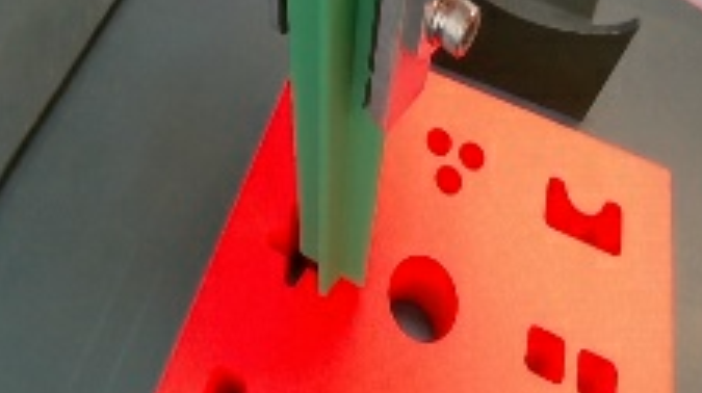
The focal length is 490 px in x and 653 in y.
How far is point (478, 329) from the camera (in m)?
0.241
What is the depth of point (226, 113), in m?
0.353
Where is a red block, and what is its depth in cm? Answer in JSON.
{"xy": [531, 391], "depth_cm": 22.9}
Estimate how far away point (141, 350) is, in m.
0.283
